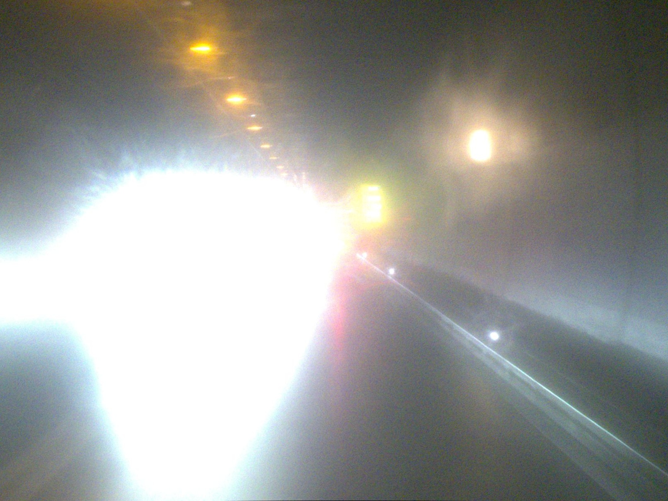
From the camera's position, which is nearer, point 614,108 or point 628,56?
point 628,56

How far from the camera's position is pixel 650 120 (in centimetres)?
1528

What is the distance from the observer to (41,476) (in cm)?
851

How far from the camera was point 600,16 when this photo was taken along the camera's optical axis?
53.9 ft

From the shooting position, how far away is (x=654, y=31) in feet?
47.0

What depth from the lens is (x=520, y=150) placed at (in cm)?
2603

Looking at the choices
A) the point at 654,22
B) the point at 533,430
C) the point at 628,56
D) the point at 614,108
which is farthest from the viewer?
the point at 614,108

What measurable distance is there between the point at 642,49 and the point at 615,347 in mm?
3181

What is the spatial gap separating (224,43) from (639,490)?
19.9m

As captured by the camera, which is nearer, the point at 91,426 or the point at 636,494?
the point at 636,494

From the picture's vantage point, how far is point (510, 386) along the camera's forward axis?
1402 cm

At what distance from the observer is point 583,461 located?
31.0 feet

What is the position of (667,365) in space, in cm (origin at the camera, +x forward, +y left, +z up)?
(1368, -320, -109)

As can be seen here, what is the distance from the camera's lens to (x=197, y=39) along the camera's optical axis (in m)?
27.1

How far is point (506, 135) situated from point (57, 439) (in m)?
17.4

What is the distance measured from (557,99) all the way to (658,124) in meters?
6.25

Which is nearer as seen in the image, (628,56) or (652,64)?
(652,64)

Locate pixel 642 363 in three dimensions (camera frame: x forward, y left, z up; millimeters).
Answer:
(14353, -3100, -1129)

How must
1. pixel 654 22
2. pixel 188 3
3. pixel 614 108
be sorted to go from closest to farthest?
pixel 654 22
pixel 614 108
pixel 188 3

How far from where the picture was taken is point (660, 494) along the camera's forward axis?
836cm

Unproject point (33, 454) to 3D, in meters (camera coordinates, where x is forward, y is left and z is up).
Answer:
(9.48, 1.99, -1.34)

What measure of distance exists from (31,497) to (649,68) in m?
9.11

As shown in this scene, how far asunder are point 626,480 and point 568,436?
6.10 feet
